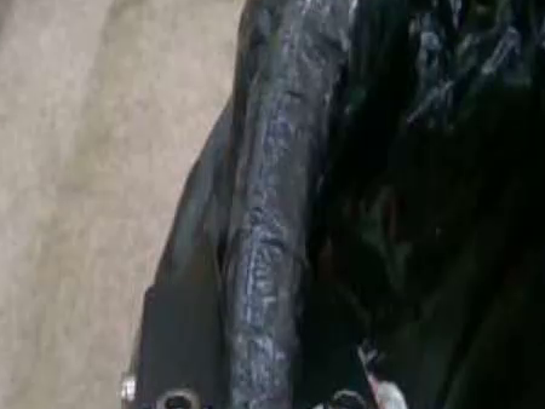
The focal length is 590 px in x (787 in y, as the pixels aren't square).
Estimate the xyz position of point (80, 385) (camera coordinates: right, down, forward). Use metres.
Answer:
(-0.161, 0.114, 0.478)

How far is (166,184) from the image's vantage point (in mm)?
585

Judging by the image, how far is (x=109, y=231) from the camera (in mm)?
551

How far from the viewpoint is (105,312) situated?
1.677ft

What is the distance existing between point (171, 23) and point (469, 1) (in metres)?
0.568

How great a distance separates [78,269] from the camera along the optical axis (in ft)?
1.735

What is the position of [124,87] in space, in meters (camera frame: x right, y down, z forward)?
(-0.162, -0.095, 0.639)

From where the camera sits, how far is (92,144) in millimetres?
598

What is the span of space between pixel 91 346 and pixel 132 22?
0.318m

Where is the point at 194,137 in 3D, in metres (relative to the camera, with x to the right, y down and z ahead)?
(-0.082, -0.052, 0.617)

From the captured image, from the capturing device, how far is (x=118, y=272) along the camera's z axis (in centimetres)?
53.3

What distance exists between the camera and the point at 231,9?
71.3 centimetres

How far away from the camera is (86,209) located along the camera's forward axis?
560 mm

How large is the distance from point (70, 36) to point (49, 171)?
0.149 m

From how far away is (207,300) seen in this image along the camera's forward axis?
0.116 meters

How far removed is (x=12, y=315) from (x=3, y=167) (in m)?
0.132
